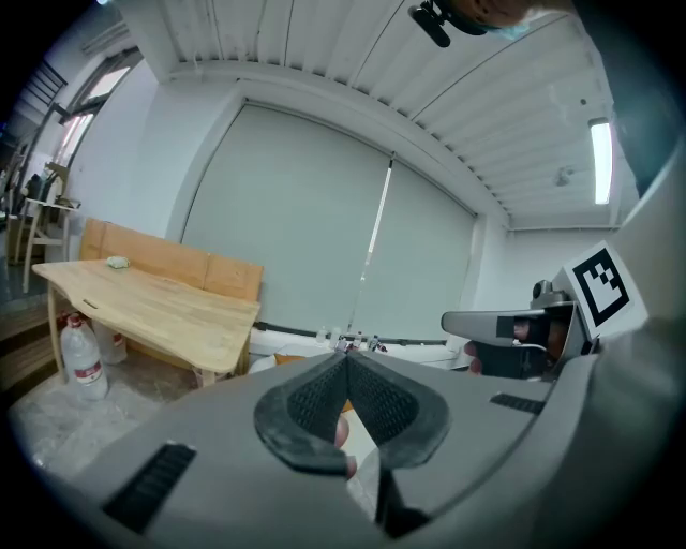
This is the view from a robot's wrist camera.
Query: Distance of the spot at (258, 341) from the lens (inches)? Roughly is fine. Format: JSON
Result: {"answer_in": 47}
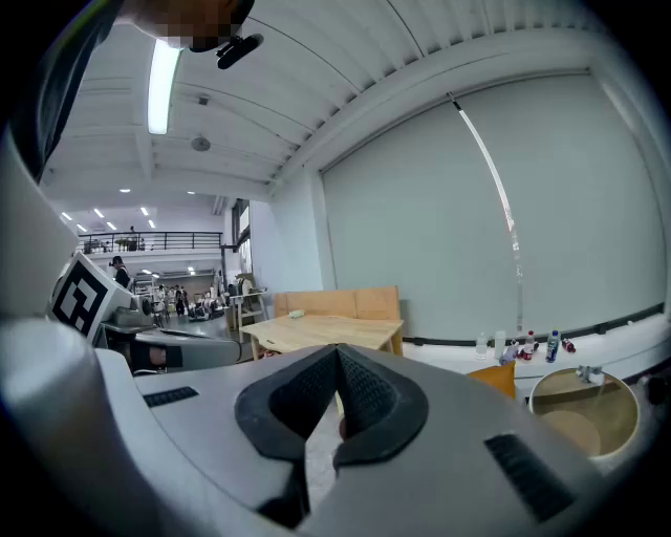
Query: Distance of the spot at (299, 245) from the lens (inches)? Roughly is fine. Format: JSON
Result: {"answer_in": 82}
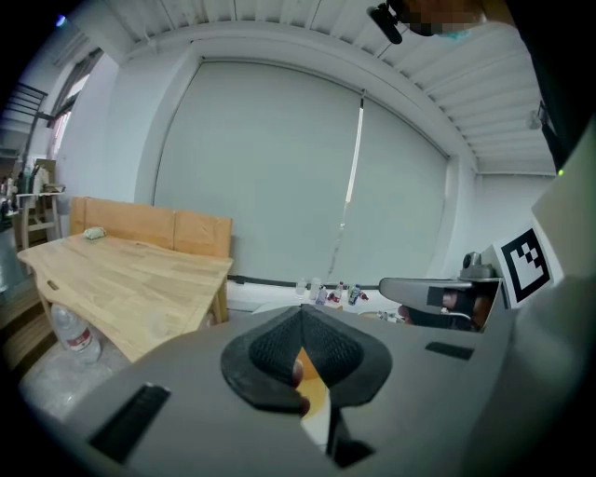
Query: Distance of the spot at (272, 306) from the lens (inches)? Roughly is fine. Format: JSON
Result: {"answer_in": 33}
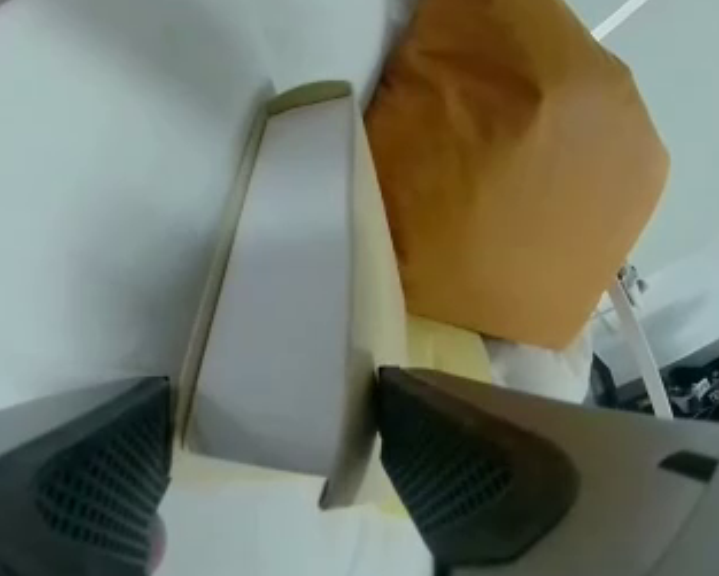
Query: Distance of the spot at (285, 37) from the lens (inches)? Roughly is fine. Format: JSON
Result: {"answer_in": 7}
